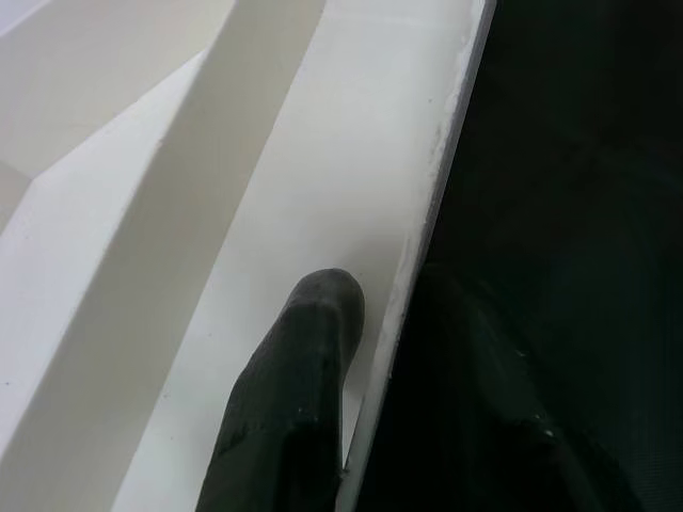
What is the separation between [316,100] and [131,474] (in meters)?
0.137

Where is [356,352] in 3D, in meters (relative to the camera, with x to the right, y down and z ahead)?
(0.002, 0.017, 0.075)

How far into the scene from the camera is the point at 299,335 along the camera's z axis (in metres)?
0.067

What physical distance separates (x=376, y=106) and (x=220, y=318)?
85 millimetres

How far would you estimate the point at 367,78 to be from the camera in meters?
0.152

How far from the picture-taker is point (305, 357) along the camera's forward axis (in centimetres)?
6.3

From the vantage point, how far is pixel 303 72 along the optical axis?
17.2cm

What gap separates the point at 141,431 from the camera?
13.4 centimetres

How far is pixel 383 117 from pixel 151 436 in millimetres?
122

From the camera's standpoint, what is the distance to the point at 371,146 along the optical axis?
13.8 cm

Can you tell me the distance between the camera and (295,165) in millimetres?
153

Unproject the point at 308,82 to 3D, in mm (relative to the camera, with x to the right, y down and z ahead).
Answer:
(-15, -67, 167)

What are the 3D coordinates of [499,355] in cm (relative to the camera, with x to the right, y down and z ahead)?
(2.3, 1.5, 6.4)

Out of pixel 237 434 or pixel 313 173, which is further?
pixel 313 173

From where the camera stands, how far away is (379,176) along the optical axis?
0.133 m

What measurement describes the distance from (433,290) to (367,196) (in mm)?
63

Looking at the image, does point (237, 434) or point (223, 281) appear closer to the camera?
point (237, 434)

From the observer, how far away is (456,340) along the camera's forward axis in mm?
68

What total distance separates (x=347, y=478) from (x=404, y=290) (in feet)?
0.103
